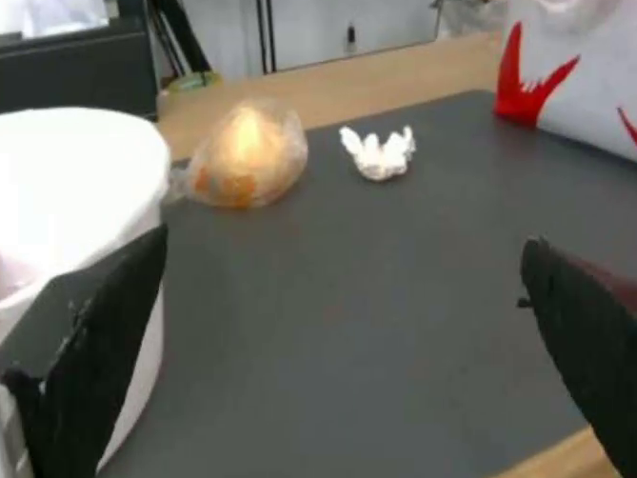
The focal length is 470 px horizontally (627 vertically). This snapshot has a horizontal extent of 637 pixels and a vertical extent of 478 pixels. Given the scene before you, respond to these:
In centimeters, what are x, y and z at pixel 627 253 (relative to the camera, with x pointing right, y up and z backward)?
(20.7, -0.8, -31.4)

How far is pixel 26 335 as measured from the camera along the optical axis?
0.273ft

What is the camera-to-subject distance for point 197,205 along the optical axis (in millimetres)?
412

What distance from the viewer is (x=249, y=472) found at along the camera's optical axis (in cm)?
21.1

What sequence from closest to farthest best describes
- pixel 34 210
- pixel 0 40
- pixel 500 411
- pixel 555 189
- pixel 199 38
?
pixel 500 411
pixel 34 210
pixel 555 189
pixel 0 40
pixel 199 38

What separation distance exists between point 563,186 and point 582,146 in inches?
3.22

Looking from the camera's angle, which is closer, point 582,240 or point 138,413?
point 138,413

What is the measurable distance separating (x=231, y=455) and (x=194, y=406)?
3.6cm

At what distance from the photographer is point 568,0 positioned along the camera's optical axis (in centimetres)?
35.2

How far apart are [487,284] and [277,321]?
0.137 metres

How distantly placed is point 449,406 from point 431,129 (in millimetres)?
324

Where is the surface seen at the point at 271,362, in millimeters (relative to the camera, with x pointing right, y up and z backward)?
(-27, -53, -263)

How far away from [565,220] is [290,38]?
10.611ft

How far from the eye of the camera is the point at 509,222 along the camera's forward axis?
355 mm

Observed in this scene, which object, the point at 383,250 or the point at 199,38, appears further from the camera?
the point at 199,38

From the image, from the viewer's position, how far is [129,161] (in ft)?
0.892

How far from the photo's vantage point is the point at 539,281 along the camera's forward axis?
0.118 meters

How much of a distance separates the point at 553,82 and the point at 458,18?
78.49 inches

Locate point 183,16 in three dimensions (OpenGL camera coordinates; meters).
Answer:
(-0.654, 0.805, -2.237)

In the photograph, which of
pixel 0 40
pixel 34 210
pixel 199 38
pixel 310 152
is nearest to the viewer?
pixel 34 210

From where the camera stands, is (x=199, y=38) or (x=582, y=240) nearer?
(x=582, y=240)

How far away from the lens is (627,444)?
90mm

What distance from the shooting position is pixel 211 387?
25.1 cm
